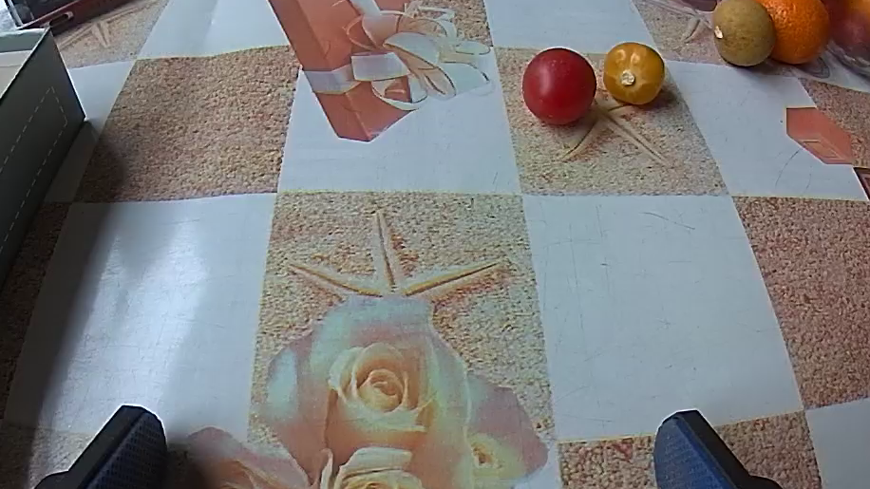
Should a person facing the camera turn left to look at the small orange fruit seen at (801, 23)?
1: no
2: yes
2

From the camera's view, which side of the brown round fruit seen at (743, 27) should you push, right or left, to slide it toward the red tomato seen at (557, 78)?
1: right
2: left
1

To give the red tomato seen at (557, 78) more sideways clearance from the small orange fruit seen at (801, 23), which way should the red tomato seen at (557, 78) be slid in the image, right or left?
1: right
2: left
2

